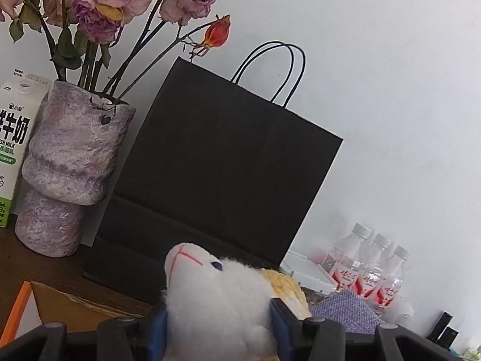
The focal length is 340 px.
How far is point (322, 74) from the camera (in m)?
0.518
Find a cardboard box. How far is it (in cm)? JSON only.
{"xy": [22, 316], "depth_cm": 23.0}
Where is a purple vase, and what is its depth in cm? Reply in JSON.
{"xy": [69, 173], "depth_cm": 40.0}
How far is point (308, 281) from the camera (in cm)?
49.3
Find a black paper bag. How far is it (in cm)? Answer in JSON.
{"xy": [225, 173], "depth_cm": 44.1}
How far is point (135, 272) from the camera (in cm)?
45.9
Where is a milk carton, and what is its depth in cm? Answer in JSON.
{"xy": [2, 155], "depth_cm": 40.3}
